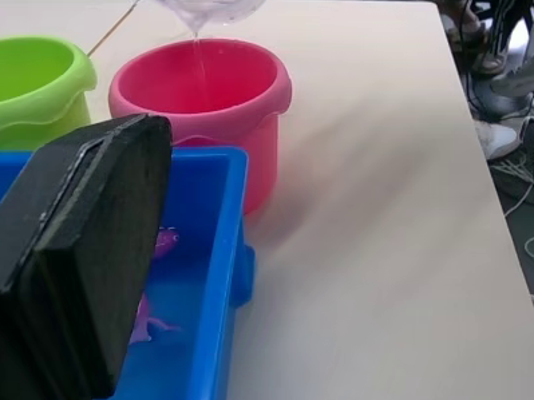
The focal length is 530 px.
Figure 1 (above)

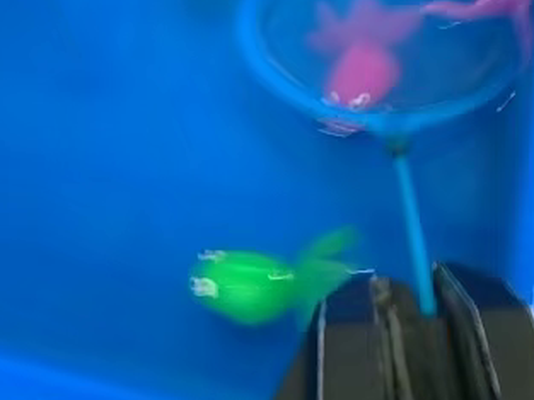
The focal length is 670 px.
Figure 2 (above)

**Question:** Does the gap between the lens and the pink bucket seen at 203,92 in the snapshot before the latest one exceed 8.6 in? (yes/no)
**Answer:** yes

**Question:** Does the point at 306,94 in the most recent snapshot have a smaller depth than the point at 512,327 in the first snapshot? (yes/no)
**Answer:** yes

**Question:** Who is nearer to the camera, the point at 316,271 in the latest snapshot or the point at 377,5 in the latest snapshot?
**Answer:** point at 316,271 in the latest snapshot

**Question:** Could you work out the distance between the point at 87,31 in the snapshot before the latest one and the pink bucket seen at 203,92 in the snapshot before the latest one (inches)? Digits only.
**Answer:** 11.9

